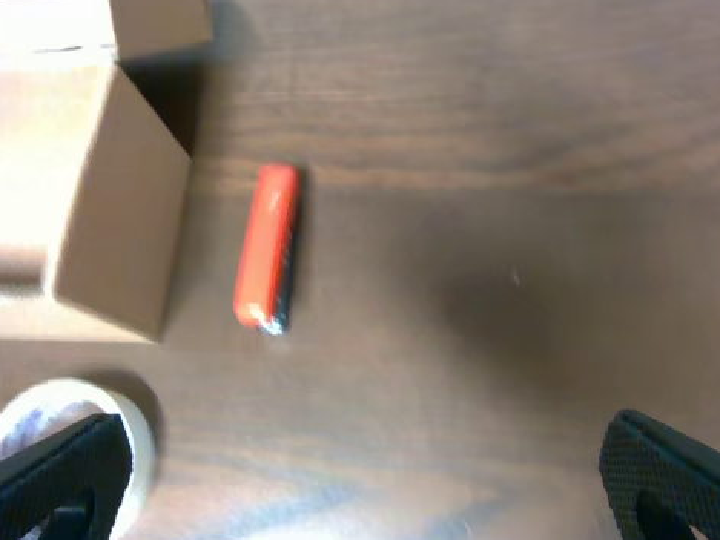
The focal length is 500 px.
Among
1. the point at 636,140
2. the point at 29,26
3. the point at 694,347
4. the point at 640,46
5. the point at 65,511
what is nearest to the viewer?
the point at 65,511

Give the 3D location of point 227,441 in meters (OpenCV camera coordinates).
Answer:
(-0.076, 0.098, 0.286)

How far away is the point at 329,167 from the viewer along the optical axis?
1.115ft

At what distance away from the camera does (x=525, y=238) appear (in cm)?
30.5

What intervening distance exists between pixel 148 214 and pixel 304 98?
14.1 centimetres

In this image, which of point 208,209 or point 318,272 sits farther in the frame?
point 208,209

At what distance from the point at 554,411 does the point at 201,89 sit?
1.085 ft

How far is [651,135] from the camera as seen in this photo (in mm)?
319

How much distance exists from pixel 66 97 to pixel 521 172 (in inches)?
11.41

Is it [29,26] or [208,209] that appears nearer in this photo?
[208,209]

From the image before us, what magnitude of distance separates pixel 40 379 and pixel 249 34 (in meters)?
0.291

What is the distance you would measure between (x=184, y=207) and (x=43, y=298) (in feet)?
0.441

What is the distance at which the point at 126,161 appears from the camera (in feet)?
0.920

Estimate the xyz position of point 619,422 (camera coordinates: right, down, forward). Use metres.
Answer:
(0.046, 0.027, 0.087)

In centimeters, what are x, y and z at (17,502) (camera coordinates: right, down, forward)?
(-4.9, 3.3, 7.0)

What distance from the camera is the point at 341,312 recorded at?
304 mm

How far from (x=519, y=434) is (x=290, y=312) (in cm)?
14.9

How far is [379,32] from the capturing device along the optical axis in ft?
1.234

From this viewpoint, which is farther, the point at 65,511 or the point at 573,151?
the point at 573,151

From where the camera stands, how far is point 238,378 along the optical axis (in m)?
0.297

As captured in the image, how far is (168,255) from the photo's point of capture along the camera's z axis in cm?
32.1

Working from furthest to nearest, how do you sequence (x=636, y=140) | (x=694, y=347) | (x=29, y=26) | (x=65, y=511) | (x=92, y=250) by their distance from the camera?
(x=29, y=26) → (x=636, y=140) → (x=694, y=347) → (x=92, y=250) → (x=65, y=511)

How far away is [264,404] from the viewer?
0.953 feet
